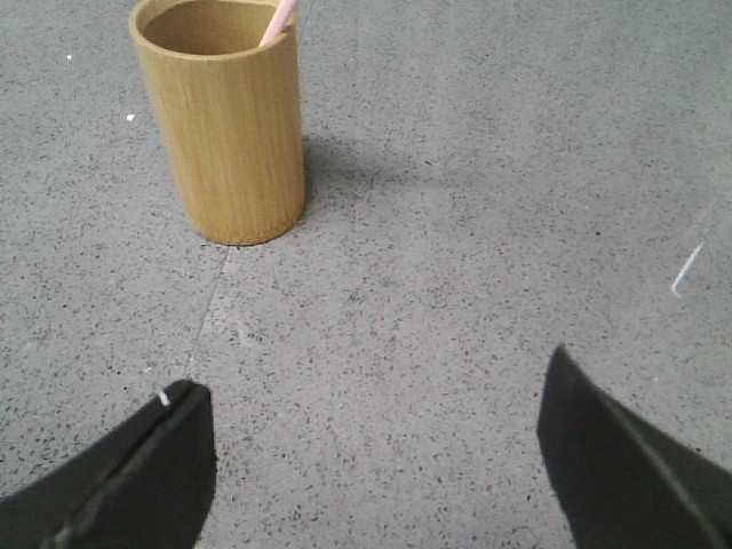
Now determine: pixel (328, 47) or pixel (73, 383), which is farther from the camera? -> pixel (328, 47)
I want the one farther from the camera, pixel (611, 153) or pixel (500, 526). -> pixel (611, 153)
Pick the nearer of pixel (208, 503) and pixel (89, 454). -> pixel (89, 454)
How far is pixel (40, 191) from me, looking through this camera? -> 38.7 centimetres
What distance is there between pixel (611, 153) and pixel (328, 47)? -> 26.1 centimetres
